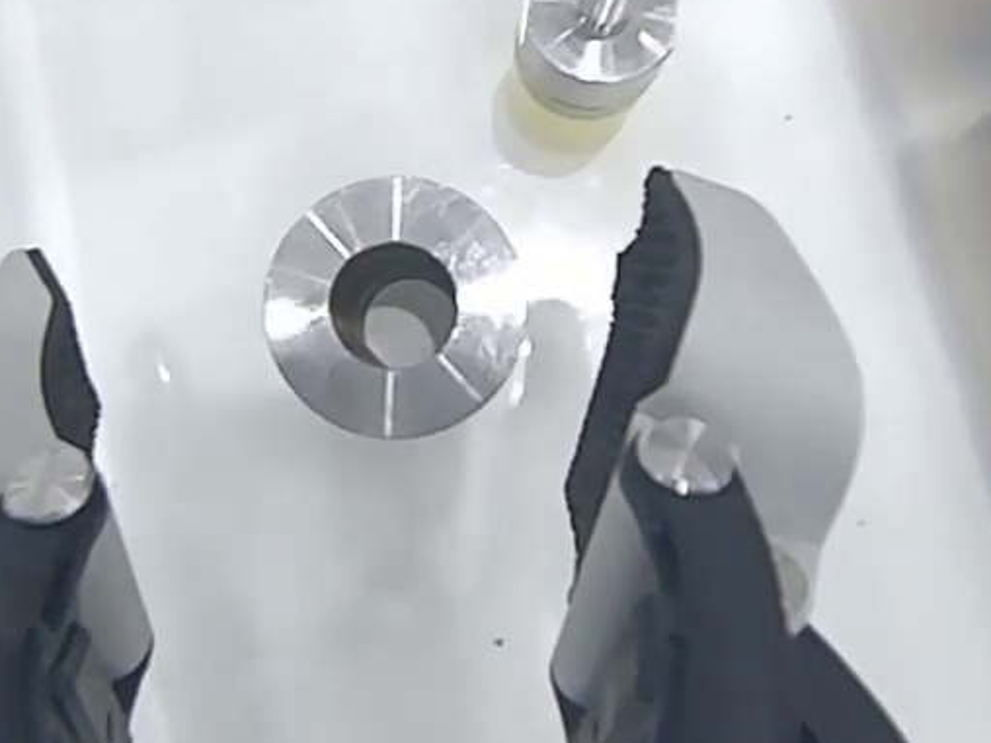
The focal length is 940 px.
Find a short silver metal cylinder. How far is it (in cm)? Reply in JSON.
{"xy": [389, 287], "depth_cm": 13.9}
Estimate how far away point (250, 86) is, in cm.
19.3
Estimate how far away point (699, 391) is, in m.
0.093
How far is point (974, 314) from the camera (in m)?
0.167
